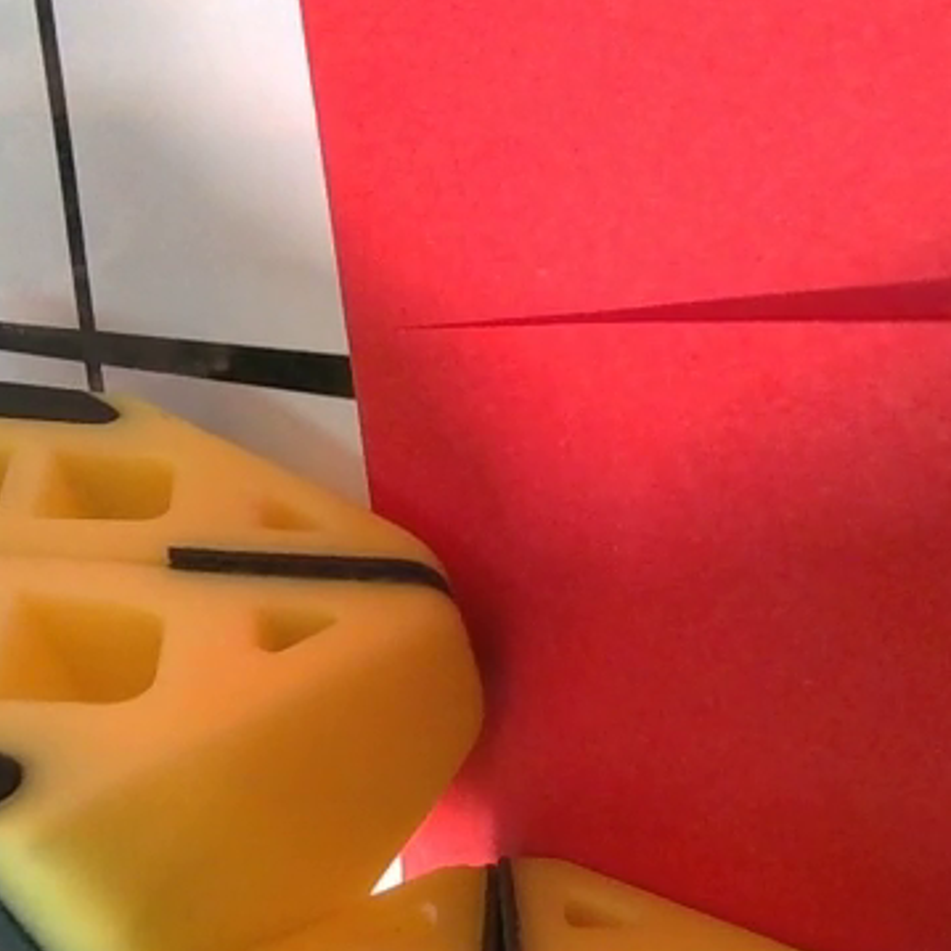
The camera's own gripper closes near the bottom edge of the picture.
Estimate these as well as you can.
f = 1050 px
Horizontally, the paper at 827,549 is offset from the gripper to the right.
